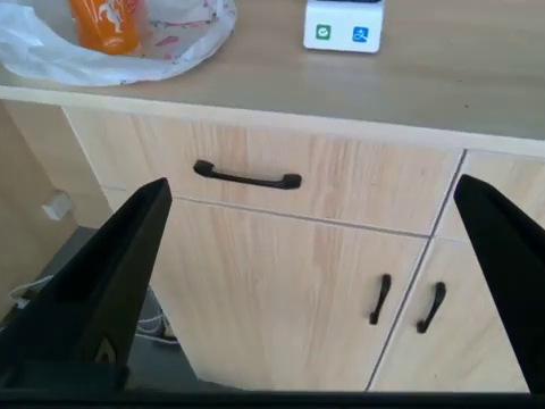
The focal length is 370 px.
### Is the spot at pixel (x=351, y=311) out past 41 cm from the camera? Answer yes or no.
Yes

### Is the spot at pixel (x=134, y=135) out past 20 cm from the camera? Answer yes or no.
Yes

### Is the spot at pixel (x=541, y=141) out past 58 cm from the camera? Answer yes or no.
No

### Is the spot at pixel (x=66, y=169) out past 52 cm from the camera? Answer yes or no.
Yes

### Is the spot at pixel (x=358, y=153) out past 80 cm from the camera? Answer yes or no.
No

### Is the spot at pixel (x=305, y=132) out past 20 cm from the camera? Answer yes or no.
Yes

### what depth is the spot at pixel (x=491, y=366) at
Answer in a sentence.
The spot at pixel (x=491, y=366) sits about 64.3 cm away.

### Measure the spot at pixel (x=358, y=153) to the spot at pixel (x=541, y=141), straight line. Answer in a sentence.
My estimate is 15.3 cm.

